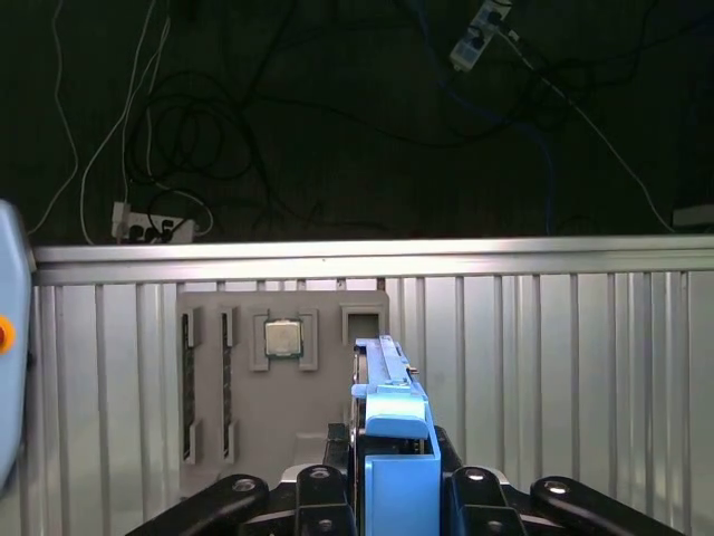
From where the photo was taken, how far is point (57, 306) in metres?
0.433

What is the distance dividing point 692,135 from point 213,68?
4.750 feet

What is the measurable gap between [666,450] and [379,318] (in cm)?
34.5

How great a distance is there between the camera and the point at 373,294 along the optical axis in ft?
1.442

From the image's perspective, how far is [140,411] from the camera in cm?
43.7

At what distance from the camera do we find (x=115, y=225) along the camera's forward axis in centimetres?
123.5

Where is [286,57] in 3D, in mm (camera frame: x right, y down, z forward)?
(-207, -627, 1269)

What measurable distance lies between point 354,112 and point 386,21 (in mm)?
280

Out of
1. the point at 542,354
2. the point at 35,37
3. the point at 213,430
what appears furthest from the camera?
the point at 35,37

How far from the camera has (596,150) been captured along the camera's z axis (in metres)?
1.321

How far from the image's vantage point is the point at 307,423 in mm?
432

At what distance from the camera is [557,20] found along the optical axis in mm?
1301

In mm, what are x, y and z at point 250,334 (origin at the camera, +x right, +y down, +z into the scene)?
(-103, 58, 423)

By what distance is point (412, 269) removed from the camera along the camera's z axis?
44.7 cm

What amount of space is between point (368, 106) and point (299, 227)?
15.99 inches

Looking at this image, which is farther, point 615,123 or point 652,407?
point 615,123

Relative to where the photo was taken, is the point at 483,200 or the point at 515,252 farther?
the point at 483,200
